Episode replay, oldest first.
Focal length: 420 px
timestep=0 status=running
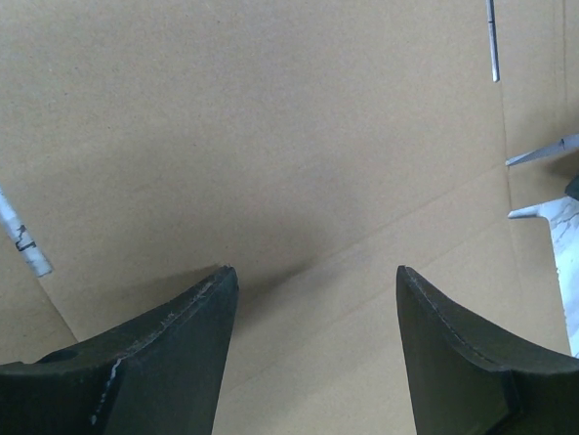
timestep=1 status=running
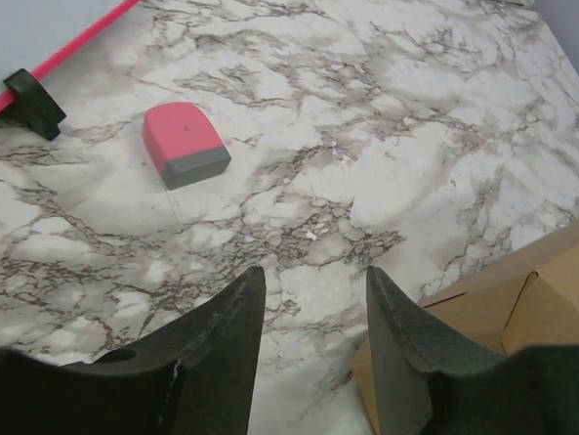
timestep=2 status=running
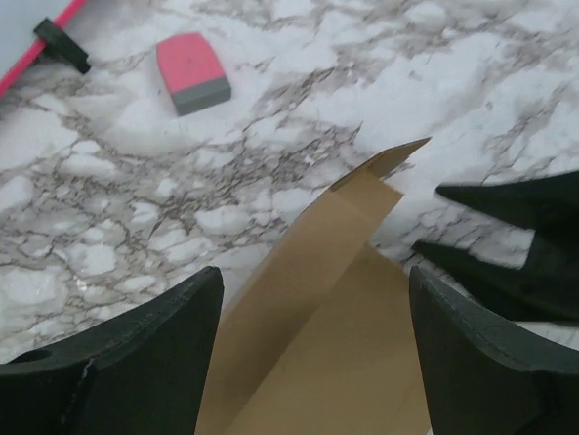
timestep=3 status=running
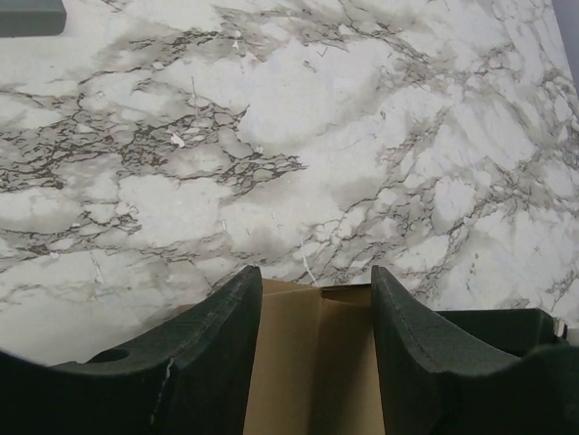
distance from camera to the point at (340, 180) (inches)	12.7
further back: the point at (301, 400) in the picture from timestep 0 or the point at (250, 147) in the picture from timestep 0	point at (301, 400) in the picture from timestep 0
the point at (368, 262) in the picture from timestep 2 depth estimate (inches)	13.4
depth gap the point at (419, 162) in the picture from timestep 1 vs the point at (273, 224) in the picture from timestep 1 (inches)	3.8
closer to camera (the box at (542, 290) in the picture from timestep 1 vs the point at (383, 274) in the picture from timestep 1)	point at (383, 274) in the picture from timestep 1
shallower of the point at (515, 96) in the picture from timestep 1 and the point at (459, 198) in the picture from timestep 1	point at (459, 198) in the picture from timestep 1
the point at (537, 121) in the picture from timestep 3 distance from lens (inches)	20.6
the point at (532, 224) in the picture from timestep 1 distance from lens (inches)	17.6
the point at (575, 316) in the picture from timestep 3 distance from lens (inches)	19.1
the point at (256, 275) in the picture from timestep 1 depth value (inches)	5.4
